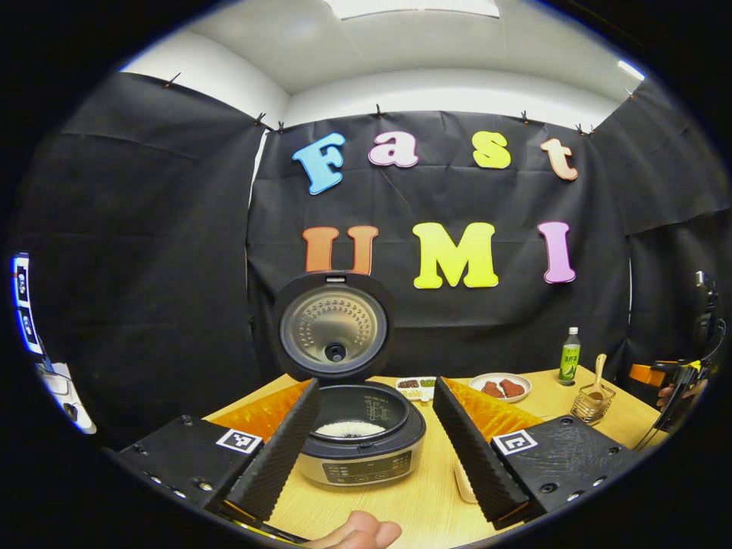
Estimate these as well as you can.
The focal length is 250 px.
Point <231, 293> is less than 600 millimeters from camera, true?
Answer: no
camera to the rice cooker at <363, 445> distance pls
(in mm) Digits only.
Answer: 243
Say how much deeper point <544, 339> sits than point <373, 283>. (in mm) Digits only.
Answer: 381
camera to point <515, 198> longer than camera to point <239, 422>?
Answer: yes
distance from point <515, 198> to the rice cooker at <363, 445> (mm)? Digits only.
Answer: 1148
